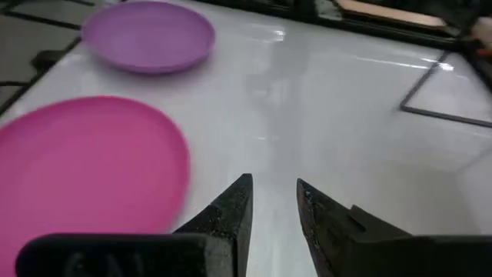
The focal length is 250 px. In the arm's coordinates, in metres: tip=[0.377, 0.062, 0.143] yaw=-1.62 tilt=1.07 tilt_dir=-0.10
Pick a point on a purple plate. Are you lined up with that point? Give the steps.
Purple plate: at (151, 37)
Going straight down, the gripper lands at: (243, 268)
Offset right in the picture: about -0.158 m
Offset up in the picture: about 0.338 m
Picture right, in the arm's axes = (cos(yaw), sin(yaw)) = (cos(-1.62), sin(-1.62)) = (-0.049, -0.999)
Picture up, in the arm's axes = (-sin(yaw), cos(yaw)) = (0.999, -0.049)
Move = offset right * picture right + offset up * picture up = -0.158 * (-0.049, -0.999) + 0.338 * (0.999, -0.049) = (0.345, 0.141) m
Target = tip + move = (0.377, 0.062) + (0.345, 0.141) = (0.722, 0.203) m
Length of the move = sqrt(0.345^2 + 0.141^2) = 0.373 m
Lined up (within 0.02 m)? 0.373 >= 0.02, so no
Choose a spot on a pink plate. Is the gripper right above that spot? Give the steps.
Pink plate: at (94, 155)
Going straight down, the gripper lands at: (243, 268)
Offset right in the picture: about -0.159 m
Offset up in the picture: about 0.101 m
Picture right, in the arm's axes = (cos(yaw), sin(yaw)) = (cos(-1.62), sin(-1.62)) = (-0.049, -0.999)
Picture up, in the arm's axes = (-sin(yaw), cos(yaw)) = (0.999, -0.049)
Move = offset right * picture right + offset up * picture up = -0.159 * (-0.049, -0.999) + 0.101 * (0.999, -0.049) = (0.109, 0.154) m
Target = tip + move = (0.377, 0.062) + (0.109, 0.154) = (0.486, 0.216) m
Length of the move = sqrt(0.109^2 + 0.154^2) = 0.189 m
Lined up (within 0.02 m)? 0.189 >= 0.02, so no
